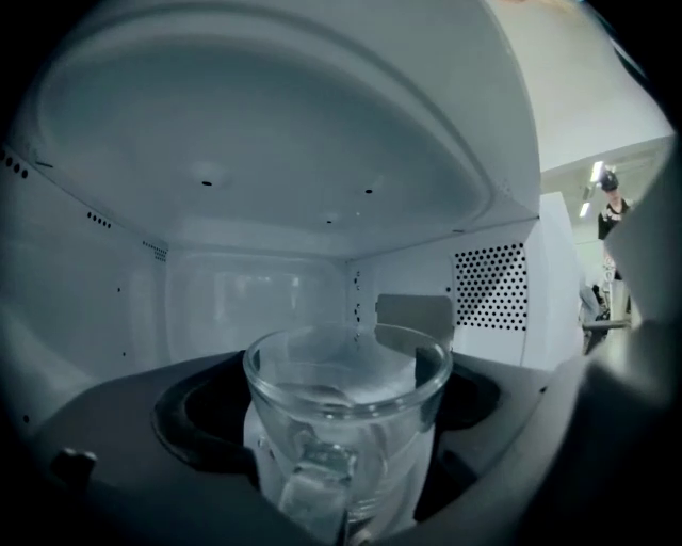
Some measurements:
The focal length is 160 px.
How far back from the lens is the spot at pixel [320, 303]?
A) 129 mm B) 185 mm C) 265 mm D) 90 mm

C

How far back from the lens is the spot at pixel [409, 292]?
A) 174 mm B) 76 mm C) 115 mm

A

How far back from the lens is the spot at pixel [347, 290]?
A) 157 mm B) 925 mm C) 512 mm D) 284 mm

D

